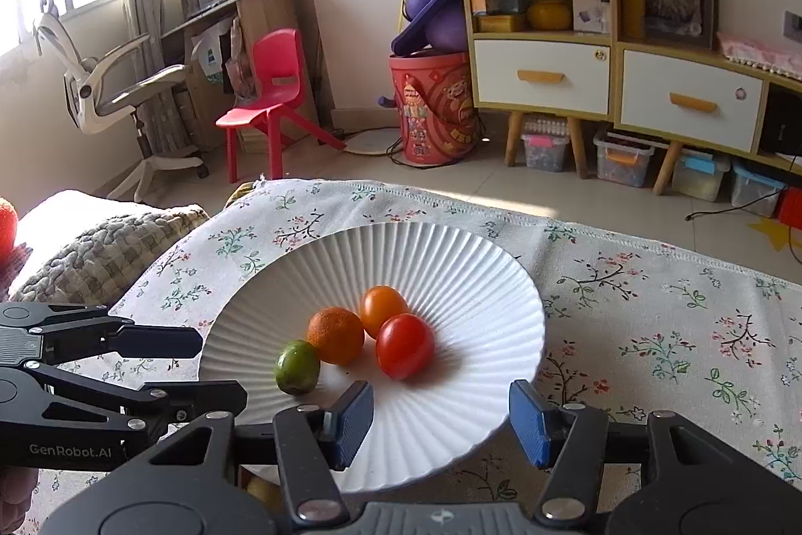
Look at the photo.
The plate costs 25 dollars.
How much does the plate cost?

The plate costs 25 dollars.

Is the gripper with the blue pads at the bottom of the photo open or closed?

The gripper is open, with a wide gap between its pads.

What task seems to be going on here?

Grippers seem to be picking up or placing small fruits on a plate.

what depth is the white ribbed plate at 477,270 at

10.7 inches.

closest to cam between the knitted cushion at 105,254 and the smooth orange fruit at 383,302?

The smooth orange fruit.

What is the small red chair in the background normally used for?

It is normally used for sitting on.

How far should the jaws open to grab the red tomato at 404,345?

1.4 inches.

